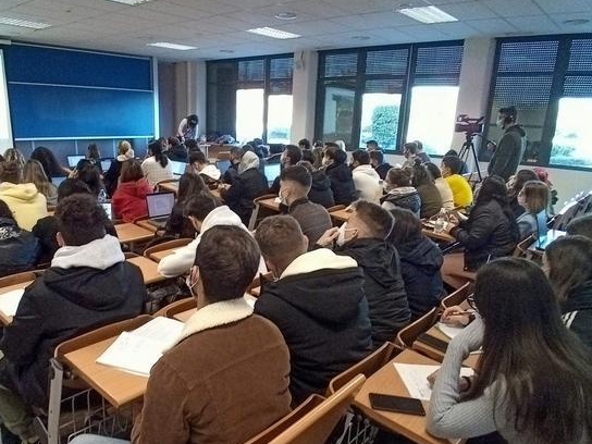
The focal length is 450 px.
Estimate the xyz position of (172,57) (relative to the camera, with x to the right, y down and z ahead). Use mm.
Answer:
(-3214, -4244, 11371)

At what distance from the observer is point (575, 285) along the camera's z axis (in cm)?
187

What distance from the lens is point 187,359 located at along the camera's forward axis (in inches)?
43.8

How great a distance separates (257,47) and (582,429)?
942 centimetres

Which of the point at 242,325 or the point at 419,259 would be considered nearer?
the point at 242,325

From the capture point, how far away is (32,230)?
282cm

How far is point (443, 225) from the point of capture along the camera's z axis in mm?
4403

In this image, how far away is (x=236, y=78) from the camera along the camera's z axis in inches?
470

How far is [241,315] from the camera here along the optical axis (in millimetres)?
1256

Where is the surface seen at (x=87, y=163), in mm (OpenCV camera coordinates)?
(-2268, -636, 4612)

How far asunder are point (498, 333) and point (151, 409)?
3.31 feet

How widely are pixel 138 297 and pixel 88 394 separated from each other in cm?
47

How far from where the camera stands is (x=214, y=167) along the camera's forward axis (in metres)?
6.47

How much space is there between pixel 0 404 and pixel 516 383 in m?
2.03

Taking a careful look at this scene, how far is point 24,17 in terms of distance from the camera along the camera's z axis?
21.0ft

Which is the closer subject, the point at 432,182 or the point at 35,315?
the point at 35,315

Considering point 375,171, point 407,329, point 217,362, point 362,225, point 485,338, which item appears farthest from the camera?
point 375,171

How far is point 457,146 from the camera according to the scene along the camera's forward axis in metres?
8.66

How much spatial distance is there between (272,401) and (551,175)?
26.8ft

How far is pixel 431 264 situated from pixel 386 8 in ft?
14.6

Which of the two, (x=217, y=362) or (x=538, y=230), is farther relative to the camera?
(x=538, y=230)

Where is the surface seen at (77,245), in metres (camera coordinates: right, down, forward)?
(-0.91, 0.10, 1.76)

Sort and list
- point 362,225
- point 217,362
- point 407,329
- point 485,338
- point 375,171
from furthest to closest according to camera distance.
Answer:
point 375,171 > point 362,225 > point 407,329 > point 485,338 > point 217,362
